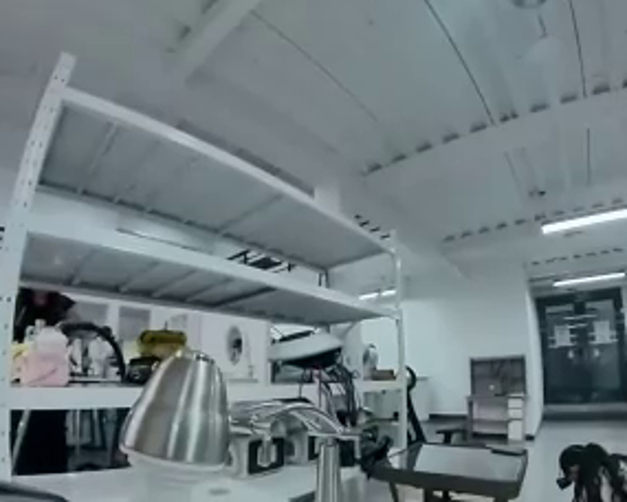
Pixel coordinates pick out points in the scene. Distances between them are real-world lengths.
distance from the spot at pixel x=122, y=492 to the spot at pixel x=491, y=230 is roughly 15 feet
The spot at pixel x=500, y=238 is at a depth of 13 feet.
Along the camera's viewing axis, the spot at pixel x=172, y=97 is 6 feet out.
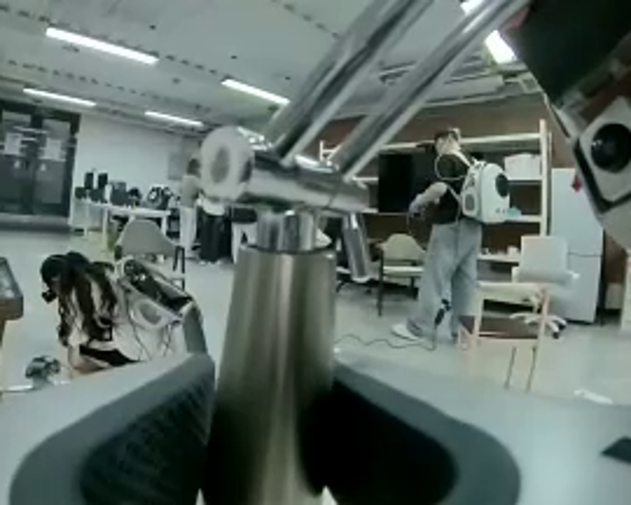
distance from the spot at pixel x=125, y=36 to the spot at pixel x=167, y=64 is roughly 2 feet
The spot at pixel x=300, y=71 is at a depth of 14 feet.
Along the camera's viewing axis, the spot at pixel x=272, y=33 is 10 feet out.
